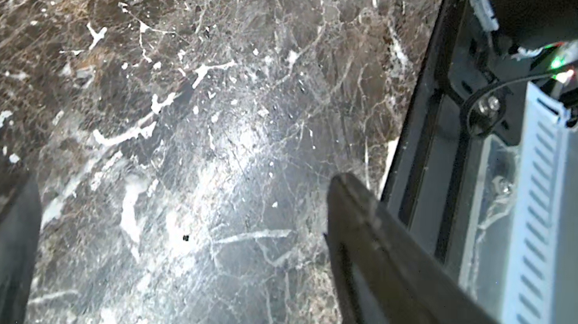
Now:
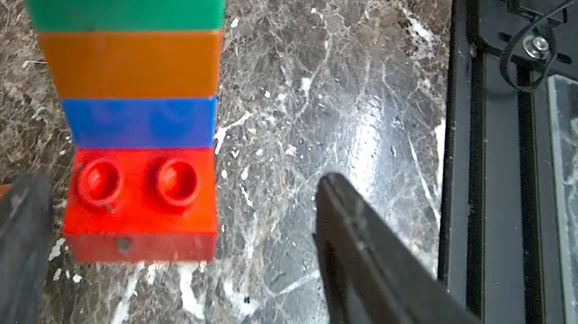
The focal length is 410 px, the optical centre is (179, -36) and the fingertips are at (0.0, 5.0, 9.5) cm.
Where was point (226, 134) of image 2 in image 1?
[207, 74]
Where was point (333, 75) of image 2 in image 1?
[318, 59]
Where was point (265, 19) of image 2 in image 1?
out of view
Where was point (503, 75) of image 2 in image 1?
[461, 118]
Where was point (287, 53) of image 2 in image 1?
[283, 22]
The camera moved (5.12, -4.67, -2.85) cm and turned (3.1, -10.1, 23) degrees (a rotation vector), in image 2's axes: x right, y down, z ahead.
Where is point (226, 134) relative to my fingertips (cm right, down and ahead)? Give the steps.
In image 1: (207, 74)
Lens distortion: small
Without the rotation = (207, 74) rotated by (-3.1, 10.1, -23) degrees = (329, 67)
Shift in x = 329 - 226 = 103 px
Pixels from centre = 329 - 179 = 150 px
Depth = (focal length · move right - pixels from centre · move ahead) / shift = (410 · 5.12 - 150 · (-2.85)) / 103 = (2099.2 - (-427.5)) / 103 = 2526.7 / 103 = 24.5 cm
Right of the camera ≈ 2.9 cm
Down from the camera ≈ 9.6 cm
Offset = (right, down, depth) - fingertips = (2.9, 9.6, 24.5) - (0.0, 5.0, 9.5) = (2.9, 4.6, 15.0) cm
Between the fingers? no
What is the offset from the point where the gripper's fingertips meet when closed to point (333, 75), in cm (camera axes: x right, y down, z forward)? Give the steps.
In image 1: (318, 59)
Lens distortion: small
Without the rotation = (318, 59) rotated by (-3.1, 10.1, -23) degrees = (439, 8)
Shift in x = 439 - 333 = 106 px
Pixels from centre = 439 - 179 = 260 px
Depth = (focal length · move right - pixels from centre · move ahead) / shift = (410 · 5.12 - 260 · (-2.85)) / 106 = (2099.2 - (-741)) / 106 = 2840.2 / 106 = 26.8 cm
Right of the camera ≈ 10.1 cm
Down from the camera ≈ 6.8 cm
Offset = (right, down, depth) - fingertips = (10.1, 6.8, 26.8) - (0.0, 5.0, 9.5) = (10.1, 1.8, 17.3) cm
Between the fingers? no
